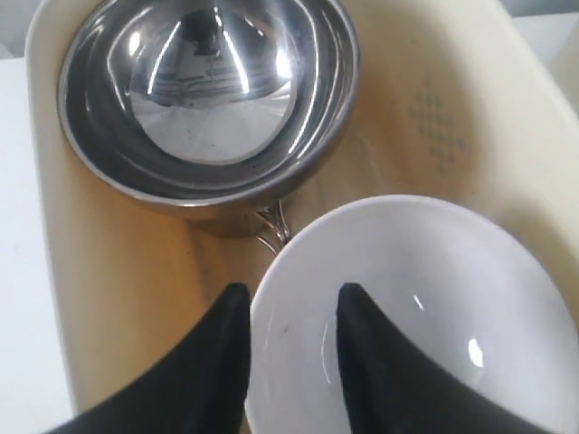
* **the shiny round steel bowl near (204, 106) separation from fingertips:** 0.11 m.
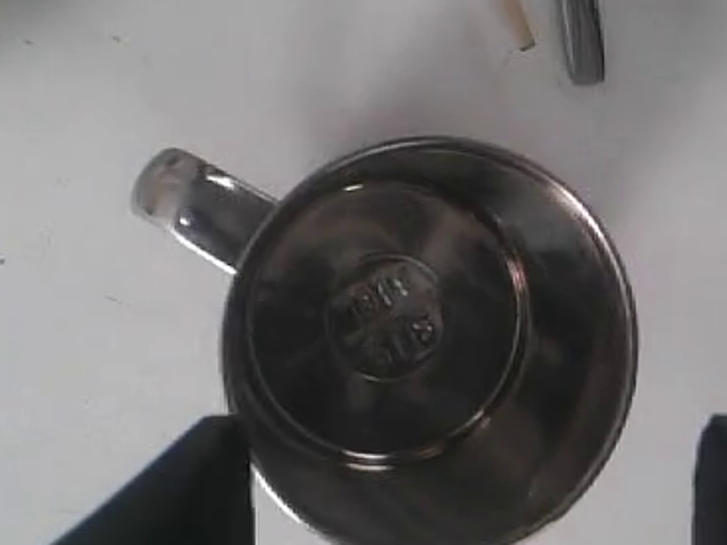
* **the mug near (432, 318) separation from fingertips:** 0.14 m.
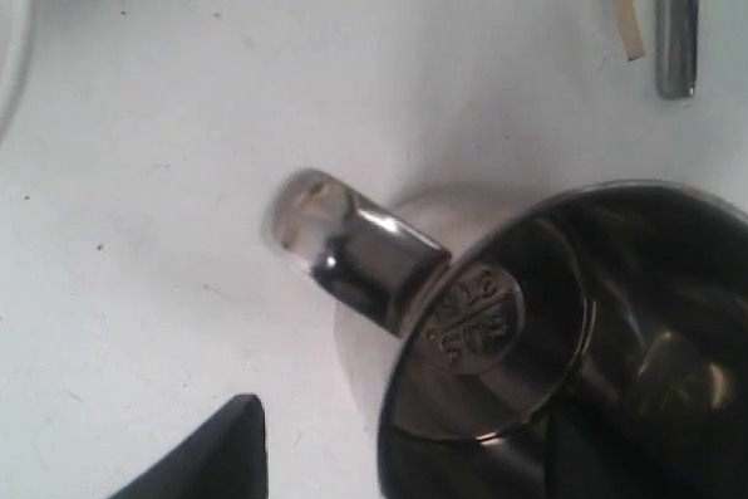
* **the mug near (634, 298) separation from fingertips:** 0.08 m.
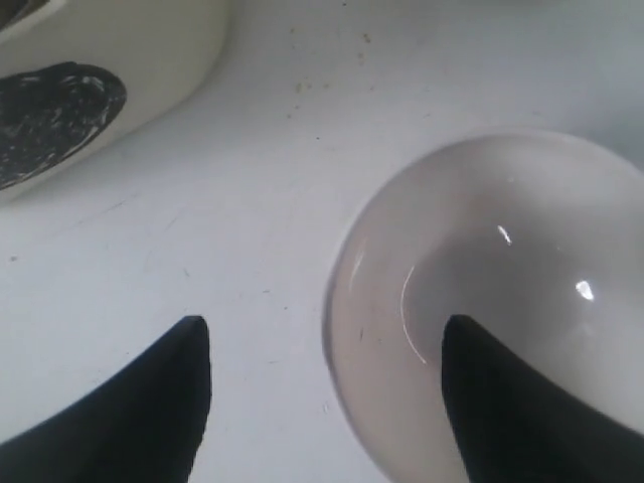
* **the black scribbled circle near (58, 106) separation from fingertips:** 0.10 m.
